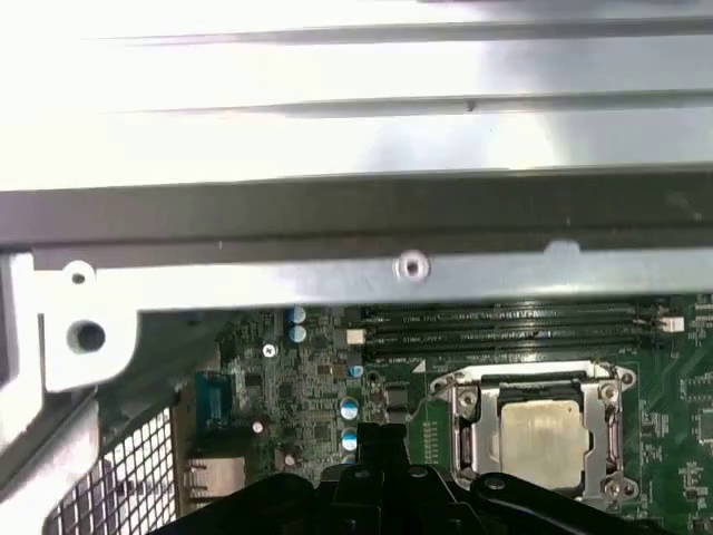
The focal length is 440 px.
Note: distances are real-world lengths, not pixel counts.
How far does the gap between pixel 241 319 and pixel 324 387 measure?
0.052m

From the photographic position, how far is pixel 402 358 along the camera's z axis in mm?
216

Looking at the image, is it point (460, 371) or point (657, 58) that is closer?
point (460, 371)

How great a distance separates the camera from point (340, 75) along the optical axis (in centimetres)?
23.7

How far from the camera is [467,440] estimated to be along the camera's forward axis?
0.212 metres

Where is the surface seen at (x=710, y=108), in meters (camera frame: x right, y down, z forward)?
(0.197, -0.091, 0.242)

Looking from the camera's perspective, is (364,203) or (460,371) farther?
(460,371)

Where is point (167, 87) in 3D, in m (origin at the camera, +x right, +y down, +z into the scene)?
(-0.100, -0.099, 0.235)

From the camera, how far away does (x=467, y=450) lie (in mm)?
212

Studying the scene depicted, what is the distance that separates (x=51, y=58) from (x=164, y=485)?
0.223 meters

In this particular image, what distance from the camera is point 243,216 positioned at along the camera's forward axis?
0.214 feet

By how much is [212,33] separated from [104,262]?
0.703 ft

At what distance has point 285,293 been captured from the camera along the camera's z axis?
0.067 metres

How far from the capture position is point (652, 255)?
67 mm

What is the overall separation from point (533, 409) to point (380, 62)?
0.194 m

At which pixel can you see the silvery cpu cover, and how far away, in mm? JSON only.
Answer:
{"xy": [609, 429], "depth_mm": 212}

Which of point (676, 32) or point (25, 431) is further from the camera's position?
point (676, 32)

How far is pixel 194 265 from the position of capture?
0.216ft
